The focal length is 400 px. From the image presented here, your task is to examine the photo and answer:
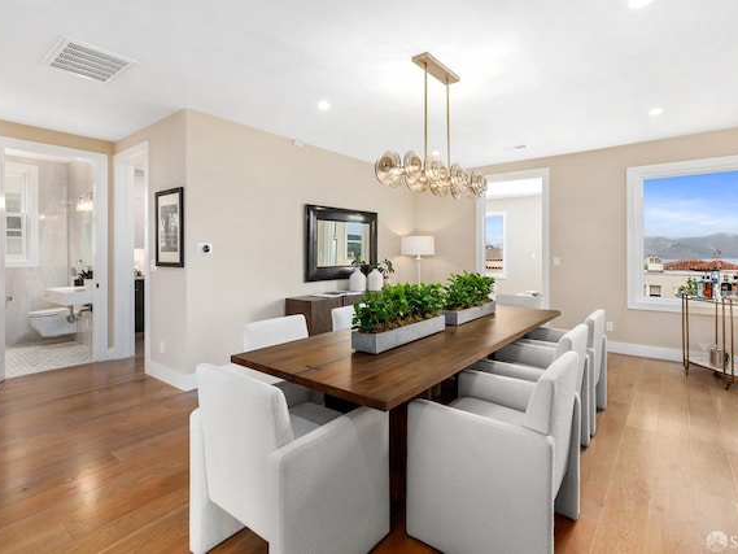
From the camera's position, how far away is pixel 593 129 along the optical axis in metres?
4.04

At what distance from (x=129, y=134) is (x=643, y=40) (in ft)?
15.3

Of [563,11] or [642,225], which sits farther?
[642,225]

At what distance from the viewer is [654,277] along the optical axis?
15.1 ft

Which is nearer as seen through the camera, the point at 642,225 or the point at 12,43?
the point at 12,43

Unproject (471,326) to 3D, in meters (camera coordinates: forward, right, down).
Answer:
(2.70, 0.70, 0.34)

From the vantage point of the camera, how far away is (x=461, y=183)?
3.25 m

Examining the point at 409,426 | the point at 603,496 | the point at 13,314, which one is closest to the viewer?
the point at 409,426

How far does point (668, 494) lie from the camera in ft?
6.46

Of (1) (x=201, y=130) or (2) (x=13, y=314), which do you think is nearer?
(1) (x=201, y=130)

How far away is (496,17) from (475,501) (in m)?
2.42

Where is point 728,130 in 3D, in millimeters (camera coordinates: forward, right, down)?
(4044, 3744, -1527)

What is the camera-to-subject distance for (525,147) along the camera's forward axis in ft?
15.4

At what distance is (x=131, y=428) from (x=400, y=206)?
457cm

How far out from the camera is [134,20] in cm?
224

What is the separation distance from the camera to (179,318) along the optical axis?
3689 millimetres

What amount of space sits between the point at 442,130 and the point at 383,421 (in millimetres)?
3430

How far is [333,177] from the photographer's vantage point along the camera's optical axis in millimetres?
5044

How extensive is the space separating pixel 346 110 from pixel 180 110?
1.48 m

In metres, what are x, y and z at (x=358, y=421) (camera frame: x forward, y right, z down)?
(1.51, -0.04, 0.55)

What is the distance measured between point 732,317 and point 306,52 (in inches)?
182

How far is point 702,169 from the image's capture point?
166 inches

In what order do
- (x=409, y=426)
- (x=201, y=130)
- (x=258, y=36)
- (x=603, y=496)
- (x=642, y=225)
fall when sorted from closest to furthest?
(x=409, y=426)
(x=603, y=496)
(x=258, y=36)
(x=201, y=130)
(x=642, y=225)
